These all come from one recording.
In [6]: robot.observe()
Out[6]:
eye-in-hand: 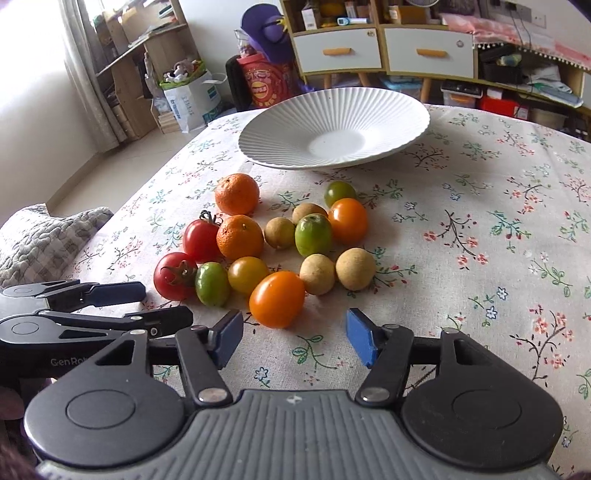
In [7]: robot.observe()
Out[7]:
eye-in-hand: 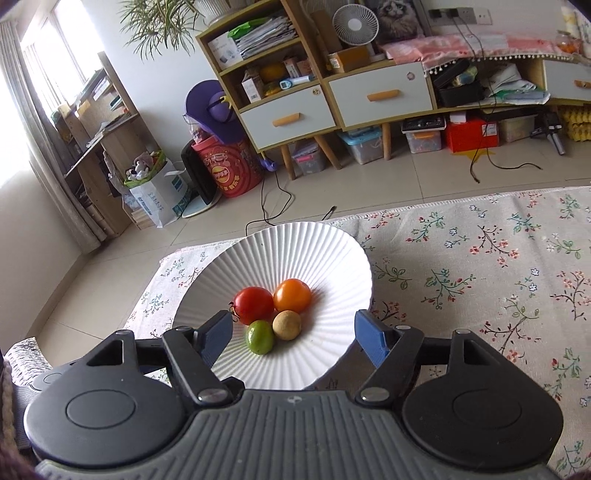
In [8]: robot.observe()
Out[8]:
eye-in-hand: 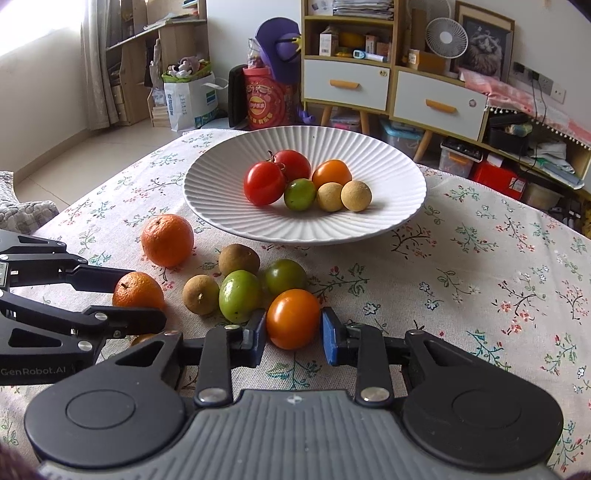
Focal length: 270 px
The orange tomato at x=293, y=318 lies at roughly 12.5 cm from the camera.
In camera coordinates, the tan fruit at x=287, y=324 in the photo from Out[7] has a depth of 22.7 cm.
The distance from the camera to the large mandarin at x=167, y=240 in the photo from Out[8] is 17.9 cm.
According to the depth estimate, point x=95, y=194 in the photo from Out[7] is 166.2 cm from the camera.
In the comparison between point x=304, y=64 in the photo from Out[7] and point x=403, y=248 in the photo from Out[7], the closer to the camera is point x=403, y=248 in the photo from Out[7].
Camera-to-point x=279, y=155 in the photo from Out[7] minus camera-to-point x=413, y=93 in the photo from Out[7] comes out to 38.3 cm.
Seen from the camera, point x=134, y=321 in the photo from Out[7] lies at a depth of 37.0 cm.
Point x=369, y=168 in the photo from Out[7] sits 105.0 cm from the camera.
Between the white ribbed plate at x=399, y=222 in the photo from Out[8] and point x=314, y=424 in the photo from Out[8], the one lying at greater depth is the white ribbed plate at x=399, y=222 in the photo from Out[8].
